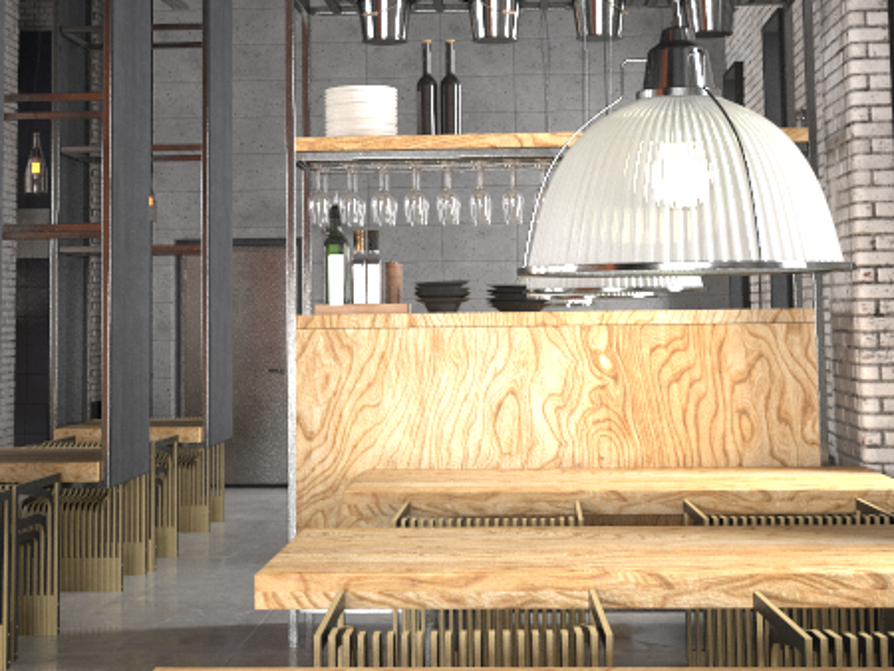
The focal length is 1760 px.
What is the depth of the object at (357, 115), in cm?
813.9
